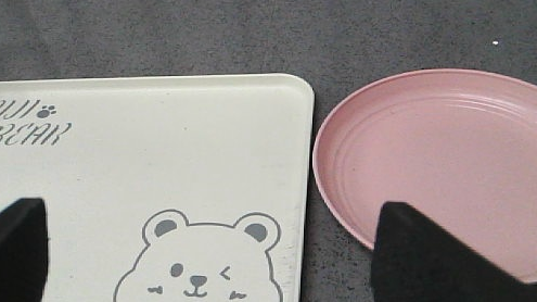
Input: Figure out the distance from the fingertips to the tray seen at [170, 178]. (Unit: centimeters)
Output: 33.0
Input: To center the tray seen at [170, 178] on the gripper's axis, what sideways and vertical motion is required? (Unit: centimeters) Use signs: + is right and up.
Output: -3.3, -14.6
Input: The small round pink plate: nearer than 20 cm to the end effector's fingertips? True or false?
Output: false
